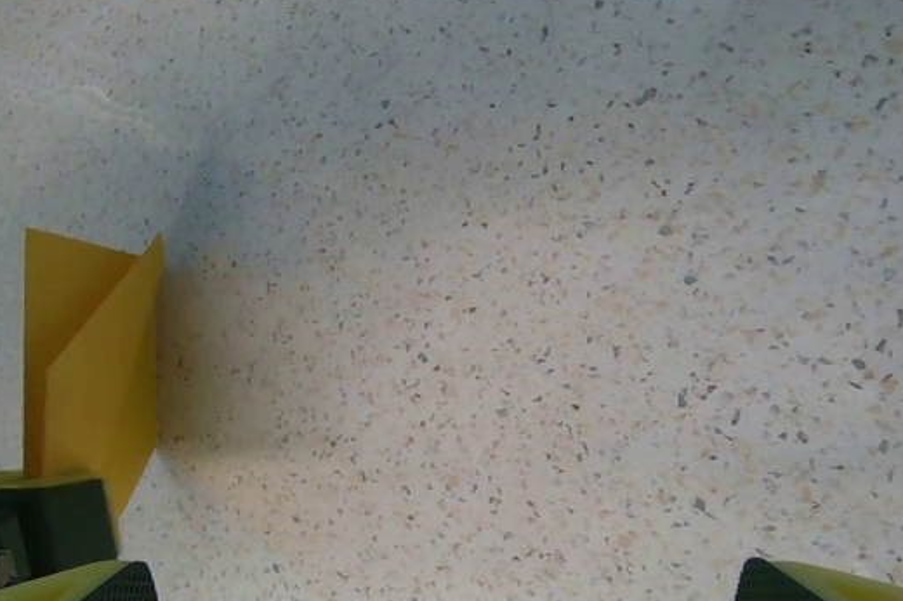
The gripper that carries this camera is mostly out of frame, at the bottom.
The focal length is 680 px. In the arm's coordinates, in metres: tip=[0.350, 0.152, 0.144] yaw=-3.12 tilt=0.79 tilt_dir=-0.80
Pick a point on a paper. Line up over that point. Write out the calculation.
Paper: at (89, 292)
Going straight down, the gripper lands at: (698, 489)
Gap right in the image ≈ -0.236 m
Gap up in the image ≈ 0.075 m
Image right, in the arm's axes = (cos(yaw), sin(yaw)) = (cos(-3.12), sin(-3.12)) = (-1.000, -0.022)
Image up, in the arm's axes = (-sin(yaw), cos(yaw)) = (0.022, -1.000)
Move = gap right × image right + gap up × image up = -0.236 × (-1.000, -0.022) + 0.075 × (0.022, -1.000) = (0.238, -0.070) m
Goal = tip + move = (0.350, 0.152) + (0.238, -0.070) = (0.588, 0.082) m
Length of the move = √(0.238² + (-0.070)²) = 0.248 m
Lined up before moving (within 0.02 m)? 0.248 ≥ 0.02, so no
